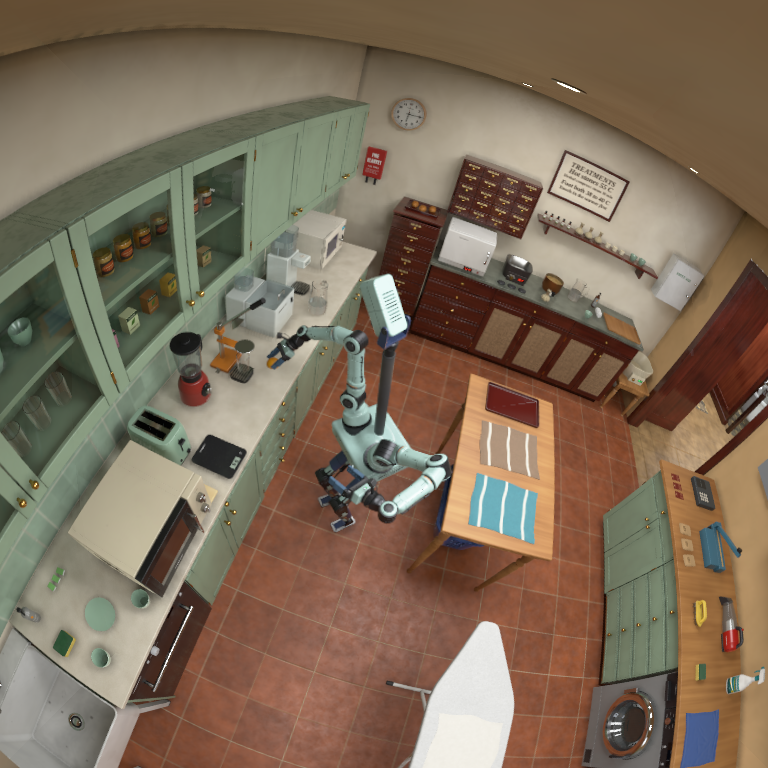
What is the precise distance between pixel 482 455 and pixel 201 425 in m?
1.444

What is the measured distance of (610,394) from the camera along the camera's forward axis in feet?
12.229

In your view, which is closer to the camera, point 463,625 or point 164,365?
point 164,365

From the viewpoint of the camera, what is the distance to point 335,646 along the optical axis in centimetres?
196.5

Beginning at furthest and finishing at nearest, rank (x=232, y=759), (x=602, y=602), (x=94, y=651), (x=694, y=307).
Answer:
1. (x=694, y=307)
2. (x=602, y=602)
3. (x=232, y=759)
4. (x=94, y=651)

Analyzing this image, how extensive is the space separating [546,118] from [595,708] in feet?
14.576

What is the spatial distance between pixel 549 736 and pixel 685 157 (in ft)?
10.328

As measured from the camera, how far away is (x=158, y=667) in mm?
1226

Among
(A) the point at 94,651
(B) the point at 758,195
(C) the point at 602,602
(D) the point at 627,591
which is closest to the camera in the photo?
(B) the point at 758,195

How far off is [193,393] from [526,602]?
2.472 meters

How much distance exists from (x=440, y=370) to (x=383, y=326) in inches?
93.86

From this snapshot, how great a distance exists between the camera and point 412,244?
3.322 m

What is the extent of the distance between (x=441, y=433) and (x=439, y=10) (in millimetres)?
3088

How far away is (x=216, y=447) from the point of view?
1695mm

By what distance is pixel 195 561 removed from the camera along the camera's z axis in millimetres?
1487

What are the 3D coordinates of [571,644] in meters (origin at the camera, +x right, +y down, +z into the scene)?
(1.314, 1.826, 2.154)

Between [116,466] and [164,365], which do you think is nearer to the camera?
[116,466]

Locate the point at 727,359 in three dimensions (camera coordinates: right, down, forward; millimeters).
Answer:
(3594, -256, 3064)

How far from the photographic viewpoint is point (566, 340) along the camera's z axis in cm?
344.4

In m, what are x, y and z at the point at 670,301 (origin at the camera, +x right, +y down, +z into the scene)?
(2.813, -0.810, 3.144)

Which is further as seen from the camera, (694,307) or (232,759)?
(694,307)

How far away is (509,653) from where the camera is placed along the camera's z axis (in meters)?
2.082

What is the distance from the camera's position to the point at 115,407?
1505mm
